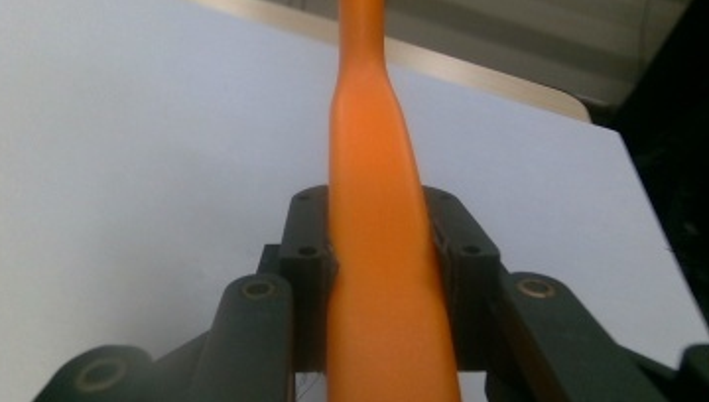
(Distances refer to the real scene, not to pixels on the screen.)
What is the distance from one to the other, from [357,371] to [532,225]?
0.628 ft

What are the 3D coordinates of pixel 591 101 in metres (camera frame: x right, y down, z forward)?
(0.736, -0.310, 1.362)

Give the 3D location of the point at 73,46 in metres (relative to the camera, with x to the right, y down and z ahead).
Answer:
(-0.181, -0.099, 0.263)

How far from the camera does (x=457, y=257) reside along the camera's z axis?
3.04 inches

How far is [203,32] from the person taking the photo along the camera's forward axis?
12.33 inches

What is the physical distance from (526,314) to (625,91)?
59.58 inches

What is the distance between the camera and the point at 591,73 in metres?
1.310

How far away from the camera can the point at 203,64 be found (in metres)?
0.282

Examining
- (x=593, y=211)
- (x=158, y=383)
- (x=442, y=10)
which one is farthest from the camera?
(x=442, y=10)

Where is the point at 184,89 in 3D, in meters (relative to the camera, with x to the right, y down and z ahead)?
(-0.105, -0.068, 0.256)

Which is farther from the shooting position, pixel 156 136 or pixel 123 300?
pixel 156 136

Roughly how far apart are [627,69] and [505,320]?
1.487 m

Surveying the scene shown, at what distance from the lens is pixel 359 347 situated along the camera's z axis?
0.241 feet

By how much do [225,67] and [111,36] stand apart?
8.3cm

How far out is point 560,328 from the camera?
62mm

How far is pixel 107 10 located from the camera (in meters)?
0.306

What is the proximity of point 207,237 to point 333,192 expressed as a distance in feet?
0.331

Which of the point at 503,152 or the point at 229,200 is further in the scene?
the point at 503,152

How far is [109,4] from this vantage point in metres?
0.313

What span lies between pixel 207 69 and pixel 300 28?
0.498 ft

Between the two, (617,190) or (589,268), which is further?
(617,190)

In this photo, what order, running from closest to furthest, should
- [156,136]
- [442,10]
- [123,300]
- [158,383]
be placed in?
[158,383] < [123,300] < [156,136] < [442,10]

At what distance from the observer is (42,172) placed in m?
0.185
